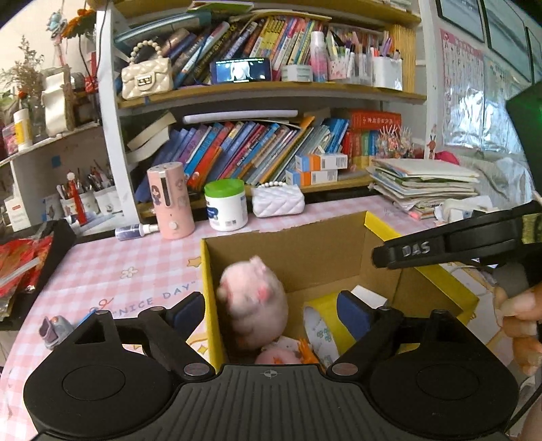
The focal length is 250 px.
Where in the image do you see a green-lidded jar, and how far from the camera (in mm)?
(226, 205), 532 mm

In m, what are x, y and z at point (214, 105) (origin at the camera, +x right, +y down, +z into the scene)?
(-0.157, -0.352, 0.619)

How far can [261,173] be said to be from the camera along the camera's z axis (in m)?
0.708

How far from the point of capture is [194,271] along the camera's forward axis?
443 mm

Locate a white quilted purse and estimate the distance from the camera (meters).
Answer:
(278,201), 0.590 meters

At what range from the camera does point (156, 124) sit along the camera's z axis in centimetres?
55.0

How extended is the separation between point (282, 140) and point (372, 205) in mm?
312

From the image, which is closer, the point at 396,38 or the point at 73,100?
the point at 73,100

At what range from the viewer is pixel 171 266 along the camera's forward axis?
45.8cm

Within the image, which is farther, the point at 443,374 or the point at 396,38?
the point at 396,38

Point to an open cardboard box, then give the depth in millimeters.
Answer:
(298, 230), 333 millimeters

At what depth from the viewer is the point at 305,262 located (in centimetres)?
35.9

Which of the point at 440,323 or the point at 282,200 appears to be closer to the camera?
the point at 440,323

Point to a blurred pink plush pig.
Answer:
(254, 305)

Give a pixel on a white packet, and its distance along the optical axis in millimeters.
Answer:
[369,295], 323 millimeters

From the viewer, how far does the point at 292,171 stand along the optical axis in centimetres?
69.5

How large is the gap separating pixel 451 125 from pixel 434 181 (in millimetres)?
893

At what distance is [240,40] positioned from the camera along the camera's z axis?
1.689ft

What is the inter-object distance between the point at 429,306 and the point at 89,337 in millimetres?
306

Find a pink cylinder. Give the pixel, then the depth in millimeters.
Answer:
(171, 203), 506 millimeters

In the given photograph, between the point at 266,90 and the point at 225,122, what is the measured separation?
0.141 metres

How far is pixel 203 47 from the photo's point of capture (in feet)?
1.594

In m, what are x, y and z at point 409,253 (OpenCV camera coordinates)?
(0.091, 0.013, 0.151)
